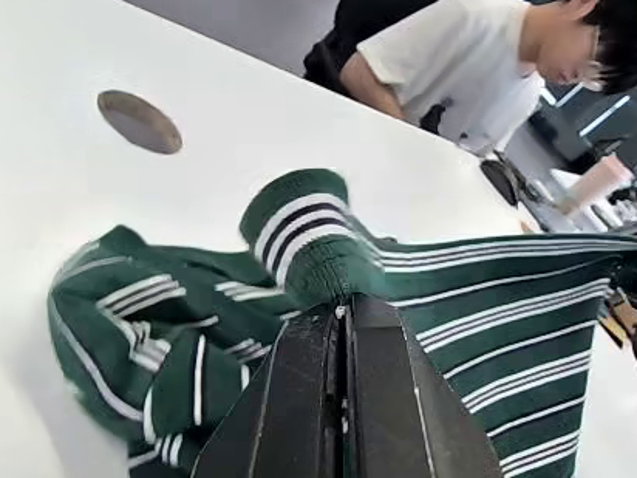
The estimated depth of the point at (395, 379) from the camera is 6 centimetres.
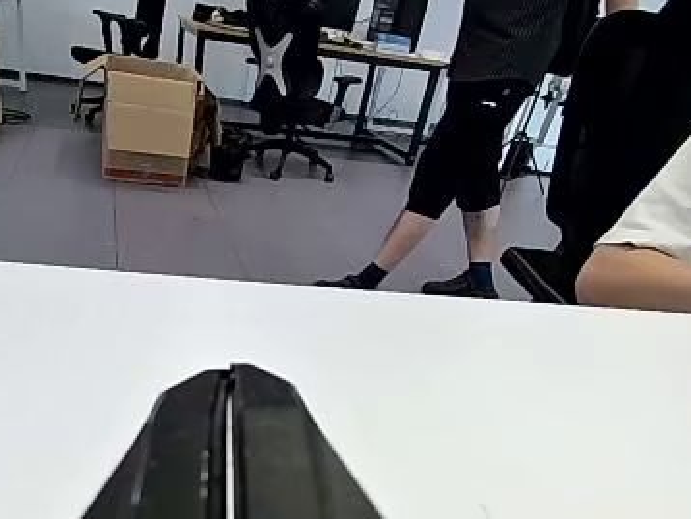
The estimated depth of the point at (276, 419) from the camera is 7 centimetres.
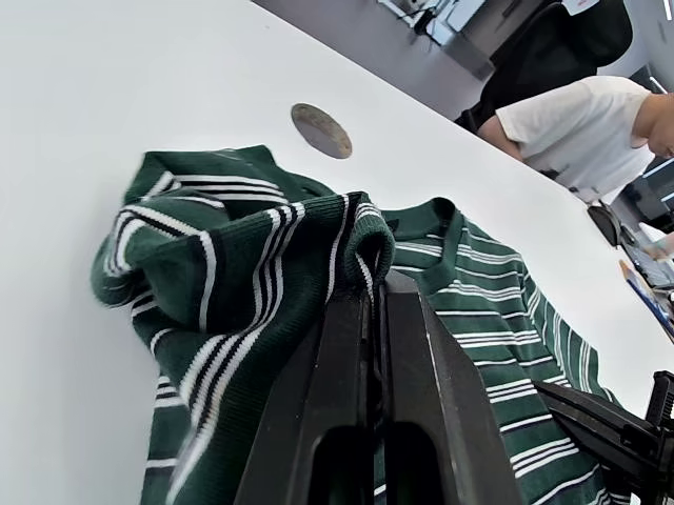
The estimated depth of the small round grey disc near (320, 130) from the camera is 27 centimetres.
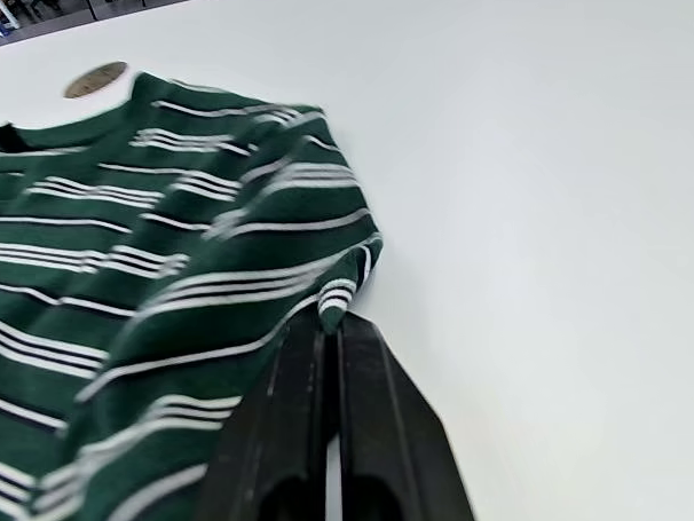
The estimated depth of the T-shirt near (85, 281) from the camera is 13 centimetres.
